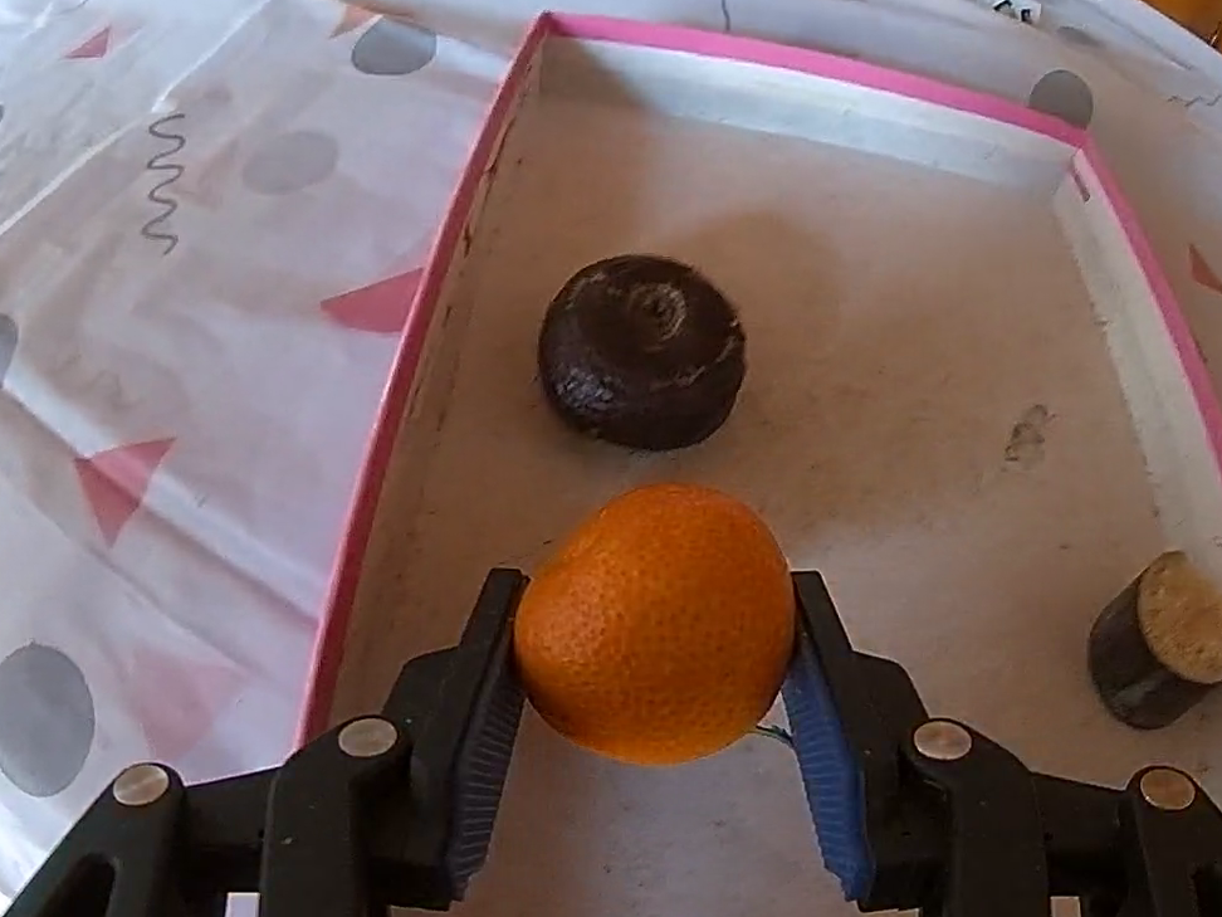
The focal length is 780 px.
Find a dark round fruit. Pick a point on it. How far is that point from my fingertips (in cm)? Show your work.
Where the fingertips would meet: at (649, 589), depth ≈ 13.1 cm
Dark round fruit: at (640, 342), depth ≈ 15.1 cm
Ahead = object depth - fingertip depth = 15.1 - 13.1 = 2.0 cm
Right of the fingertips ≈ -0.2 cm
Down from the fingertips ≈ -4.3 cm
Distance = √(ahead² + right² + down²) = √(2.0² + (-0.2)² + (-4.3)²) = 4.7 cm
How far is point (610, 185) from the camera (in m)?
0.210
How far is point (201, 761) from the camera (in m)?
0.112
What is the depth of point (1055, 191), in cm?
23.8
